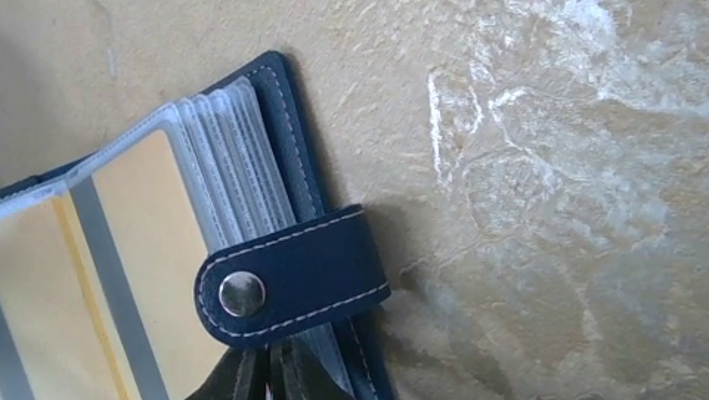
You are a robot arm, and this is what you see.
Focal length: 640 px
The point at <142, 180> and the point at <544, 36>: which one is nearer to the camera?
That's the point at <544, 36>.
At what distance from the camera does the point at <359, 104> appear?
That's 15.0 cm.
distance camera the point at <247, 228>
Close to 15.3 cm.
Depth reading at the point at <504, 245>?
It's roughly 13.5 cm from the lens.
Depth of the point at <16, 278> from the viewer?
It's 19.6 cm away.
